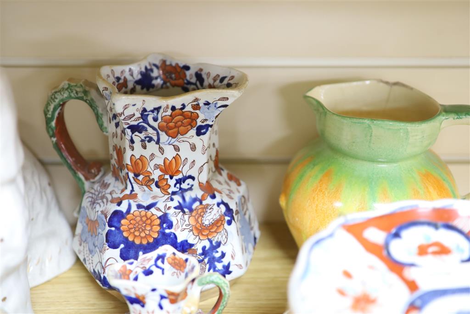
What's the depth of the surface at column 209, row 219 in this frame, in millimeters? It's about 564mm away.
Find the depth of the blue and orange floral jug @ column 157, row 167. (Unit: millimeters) Roughly 550mm.
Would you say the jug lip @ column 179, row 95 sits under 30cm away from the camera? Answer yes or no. no
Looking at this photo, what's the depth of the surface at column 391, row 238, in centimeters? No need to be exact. It's 46cm away.
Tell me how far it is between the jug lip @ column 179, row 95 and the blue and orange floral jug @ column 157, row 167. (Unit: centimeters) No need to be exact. 7cm or so.
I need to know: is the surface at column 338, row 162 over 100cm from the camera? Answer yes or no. no
